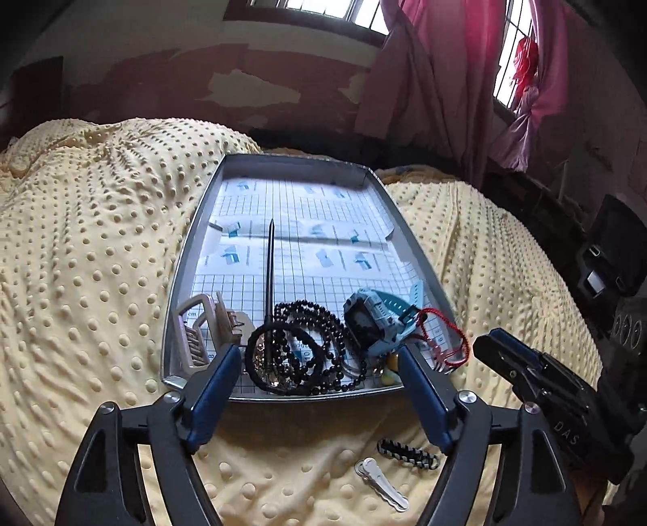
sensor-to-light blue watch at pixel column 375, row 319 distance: 187 mm
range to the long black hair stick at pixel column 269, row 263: 248 mm
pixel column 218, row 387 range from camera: 85 mm
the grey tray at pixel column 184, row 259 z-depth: 199 mm
